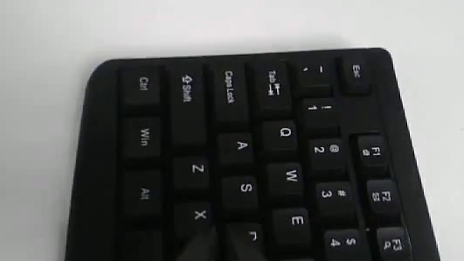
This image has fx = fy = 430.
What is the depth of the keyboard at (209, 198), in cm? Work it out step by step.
True span ≈ 14.4 cm
Edges: (74, 186), (428, 219)
Apparent span = √((428 - 74)² + (219 - 186)²) = 356 px
Depth = focal length · true span / apparent span = 430 · 14.4 / 356 = 17.4 cm
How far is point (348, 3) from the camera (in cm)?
23.3
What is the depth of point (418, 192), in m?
0.178
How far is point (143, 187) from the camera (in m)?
0.172
